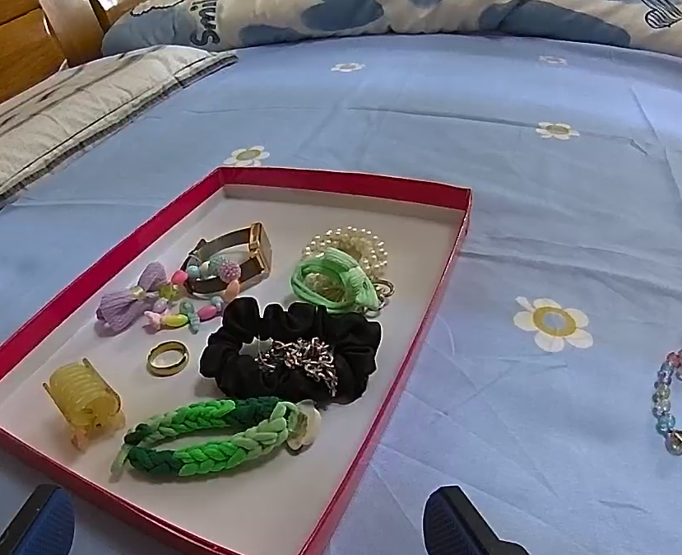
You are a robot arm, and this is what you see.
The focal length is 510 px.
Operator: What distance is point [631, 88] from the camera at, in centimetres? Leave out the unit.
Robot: 59.4
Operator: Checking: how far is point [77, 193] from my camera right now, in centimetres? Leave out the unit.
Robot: 48.8
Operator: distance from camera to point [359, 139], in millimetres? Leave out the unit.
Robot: 495
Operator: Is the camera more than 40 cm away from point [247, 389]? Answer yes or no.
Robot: No
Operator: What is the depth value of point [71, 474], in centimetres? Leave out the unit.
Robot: 16.9
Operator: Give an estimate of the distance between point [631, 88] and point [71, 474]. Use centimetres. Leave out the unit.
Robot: 75.8
